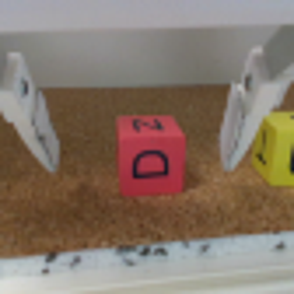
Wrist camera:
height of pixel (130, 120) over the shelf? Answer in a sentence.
Measured up from the shelf, pixel (130, 120) is at 3.4 centimeters.
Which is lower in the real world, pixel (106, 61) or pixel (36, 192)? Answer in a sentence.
Of pixel (106, 61) and pixel (36, 192), pixel (36, 192) is lower.
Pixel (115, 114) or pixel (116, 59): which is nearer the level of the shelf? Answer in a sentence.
The one that's lower is pixel (115, 114).
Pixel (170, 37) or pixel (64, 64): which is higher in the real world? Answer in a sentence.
Of pixel (170, 37) and pixel (64, 64), pixel (170, 37) is higher.
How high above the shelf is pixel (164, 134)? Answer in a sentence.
Pixel (164, 134) is 3.4 centimeters above the shelf.
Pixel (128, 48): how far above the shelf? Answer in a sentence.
Measured up from the shelf, pixel (128, 48) is at 4.2 centimeters.
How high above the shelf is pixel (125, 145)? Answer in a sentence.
Relative to the shelf, the height of pixel (125, 145) is 3.0 centimeters.
